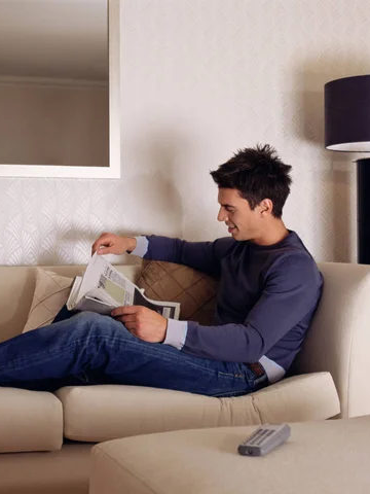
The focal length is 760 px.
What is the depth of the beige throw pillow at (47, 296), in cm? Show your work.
Edge pixels: (39, 268), (25, 332)
True size across the view: about 23.2 cm
Size in pixels = sqrt((39 - 25)^2 + (332 - 268)^2) = 66 px
Distance = focal length * true size / size in pixels = 760 * 23.2 / 66 = 267.2 cm
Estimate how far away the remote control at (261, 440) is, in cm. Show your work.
Edge pixels: (241, 455), (288, 424)
True size across the view: about 10.0 cm
Size in pixels = sqrt((288 - 241)^2 + (455 - 424)^2) = 56 px
Distance = focal length * true size / size in pixels = 760 * 10.0 / 56 = 135.7 cm
